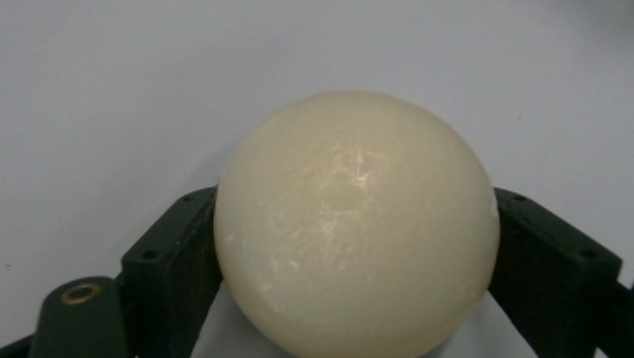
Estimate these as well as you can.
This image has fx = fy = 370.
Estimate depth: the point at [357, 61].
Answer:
Roughly 143 millimeters.
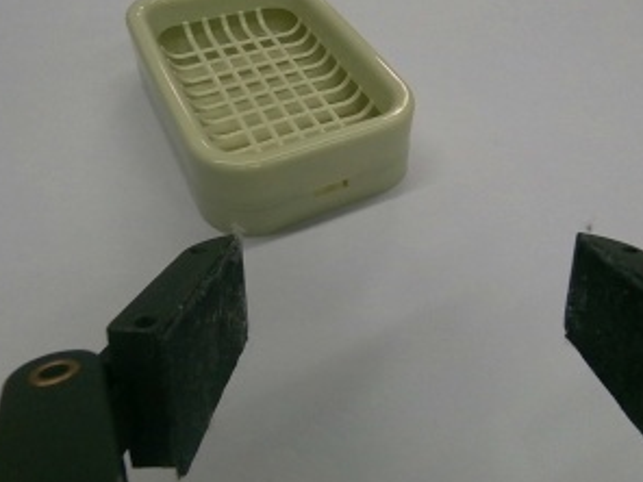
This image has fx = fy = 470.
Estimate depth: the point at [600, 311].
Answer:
Roughly 84 millimeters.
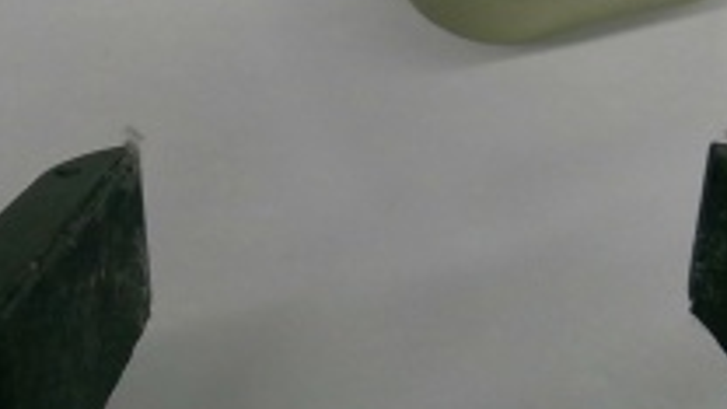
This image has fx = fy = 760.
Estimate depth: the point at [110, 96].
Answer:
Roughly 146 millimeters.
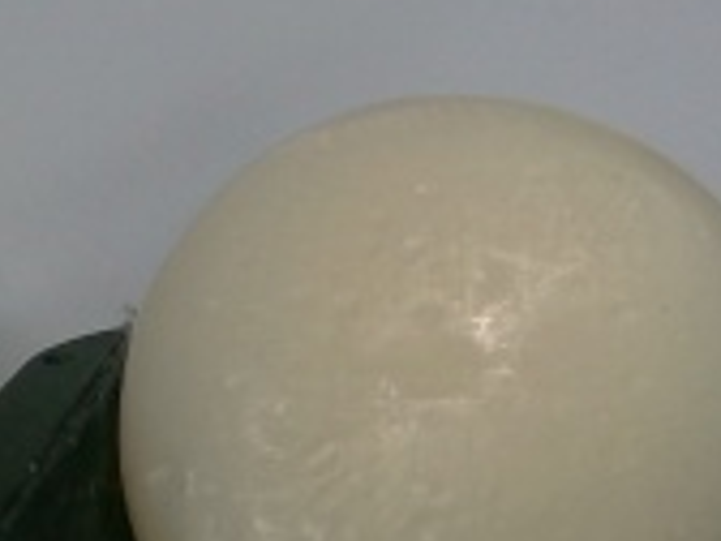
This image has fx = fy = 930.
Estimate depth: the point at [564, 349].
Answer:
Roughly 73 millimeters.
